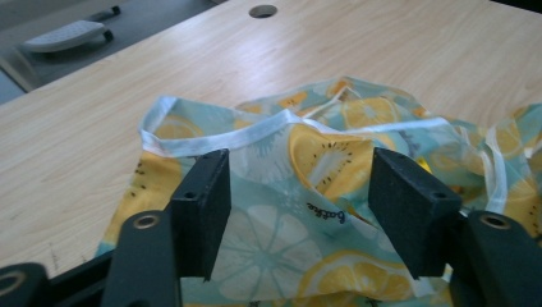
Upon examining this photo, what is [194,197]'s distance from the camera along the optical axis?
71 mm

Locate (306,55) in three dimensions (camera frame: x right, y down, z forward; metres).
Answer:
(0.050, -0.134, 0.381)

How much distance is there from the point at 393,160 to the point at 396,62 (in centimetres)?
31.4

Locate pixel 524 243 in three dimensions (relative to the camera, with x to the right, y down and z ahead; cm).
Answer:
(5.2, 1.8, 5.6)

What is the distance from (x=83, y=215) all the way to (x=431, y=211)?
29.1 centimetres

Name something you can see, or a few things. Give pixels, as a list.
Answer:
- hem (256,131)

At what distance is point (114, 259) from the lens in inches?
2.10

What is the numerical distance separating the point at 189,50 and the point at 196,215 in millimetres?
400

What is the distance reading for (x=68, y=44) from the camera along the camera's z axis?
4.890 ft

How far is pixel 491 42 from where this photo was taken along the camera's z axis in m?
0.361

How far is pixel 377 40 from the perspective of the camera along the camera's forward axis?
0.388 meters

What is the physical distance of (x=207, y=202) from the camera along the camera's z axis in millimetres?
73

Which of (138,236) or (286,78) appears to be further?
(286,78)

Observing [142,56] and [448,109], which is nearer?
[448,109]

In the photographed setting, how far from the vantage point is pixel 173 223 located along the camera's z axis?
0.068 metres

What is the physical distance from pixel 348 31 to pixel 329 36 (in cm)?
3.2

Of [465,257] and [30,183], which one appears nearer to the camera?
[465,257]

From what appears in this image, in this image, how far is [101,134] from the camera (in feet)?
1.058
